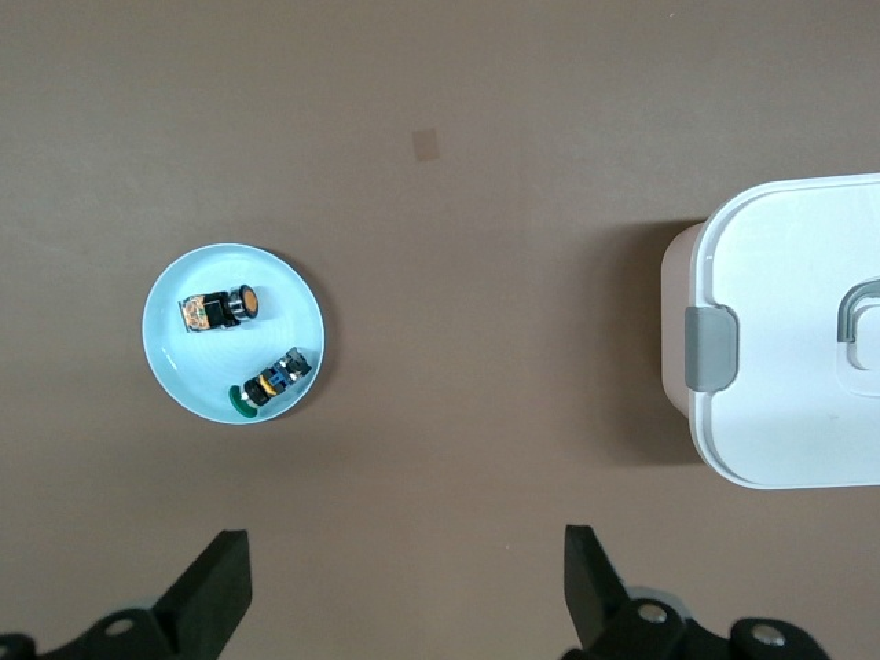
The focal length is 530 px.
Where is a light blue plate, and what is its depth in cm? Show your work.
Position in the image: (197, 365)
Edge pixels: (167, 268), (299, 399)
Apparent span = sqrt((299 - 167)^2 + (399 - 268)^2) = 186 px
Real span ≈ 18.5 cm
Distance = focal length * real span / apparent span = 530 * 18.5 / 186 = 52.7 cm
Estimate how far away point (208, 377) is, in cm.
55.2
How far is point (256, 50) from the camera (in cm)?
51.1
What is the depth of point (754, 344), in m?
0.391
